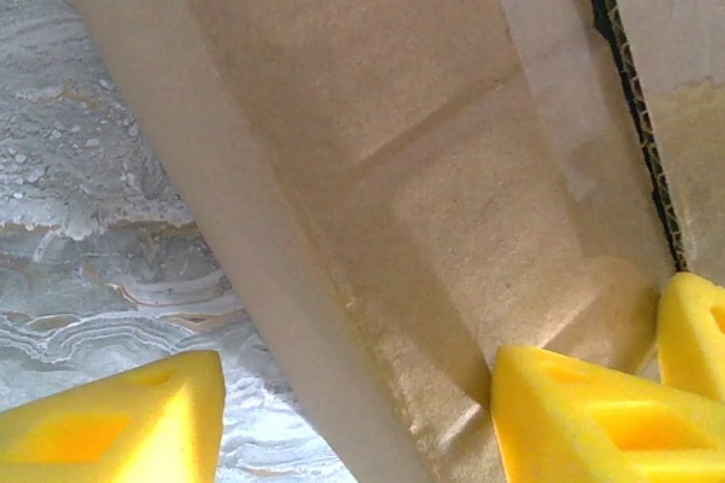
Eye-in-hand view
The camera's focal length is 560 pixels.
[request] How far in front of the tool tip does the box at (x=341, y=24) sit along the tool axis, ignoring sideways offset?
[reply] Roughly 9 mm
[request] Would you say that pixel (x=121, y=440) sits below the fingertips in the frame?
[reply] Yep
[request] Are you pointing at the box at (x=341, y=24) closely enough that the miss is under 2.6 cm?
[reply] Nope
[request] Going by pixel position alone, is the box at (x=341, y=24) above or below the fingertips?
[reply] Above
